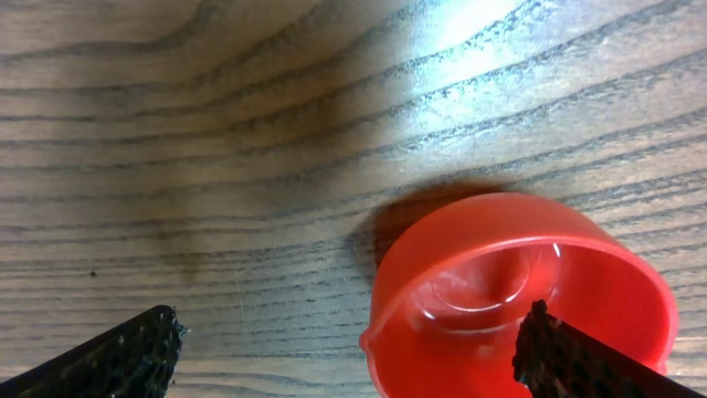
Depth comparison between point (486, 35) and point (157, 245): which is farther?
Point (157, 245) sits farther back.
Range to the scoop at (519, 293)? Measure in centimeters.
Approximately 10.6 cm.
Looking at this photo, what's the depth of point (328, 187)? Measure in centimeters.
About 9.8 cm from the camera.
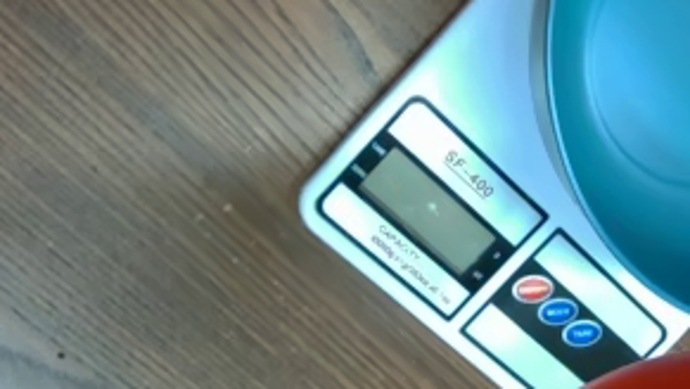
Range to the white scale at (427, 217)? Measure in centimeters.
Approximately 28.2 cm.
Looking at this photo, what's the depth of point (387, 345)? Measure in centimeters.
About 30.6 cm from the camera.
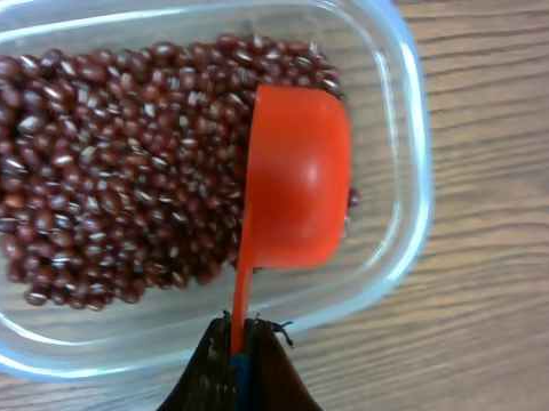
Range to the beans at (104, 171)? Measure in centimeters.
Approximately 12.7 cm.
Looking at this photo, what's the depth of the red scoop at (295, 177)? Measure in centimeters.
About 10.1 cm from the camera.
